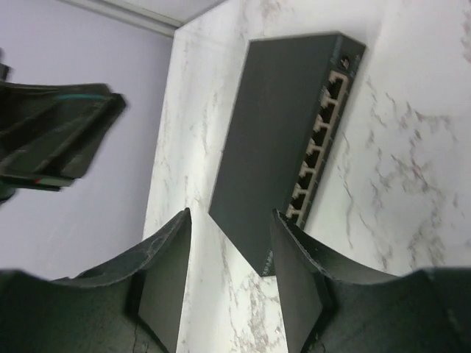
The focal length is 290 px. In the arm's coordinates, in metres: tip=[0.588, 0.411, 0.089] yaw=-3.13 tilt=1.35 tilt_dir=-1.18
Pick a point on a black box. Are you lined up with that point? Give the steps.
Black box: at (296, 81)
Going straight down, the gripper lands at: (324, 224)
Gap right in the image ≈ 0.014 m (measured in the arm's xy plane; from this camera angle, the point appears left of the landing spot)
Gap up in the image ≈ 0.087 m
Image right, in the arm's axes = (cos(yaw), sin(yaw)) = (cos(-3.13), sin(-3.13)) = (-1.000, -0.012)
Image up, in the arm's axes = (-sin(yaw), cos(yaw)) = (0.012, -1.000)
Move = gap right · image right + gap up · image up = 0.014 · (-1.000, -0.012) + 0.087 · (0.012, -1.000) = (-0.013, -0.087) m
Target = tip + move = (0.588, 0.411) + (-0.013, -0.087) = (0.575, 0.324) m
Length of the move = √((-0.013)² + (-0.087)²) = 0.088 m
Lined up (within 0.02 m)? 0.088 ≥ 0.02, so no
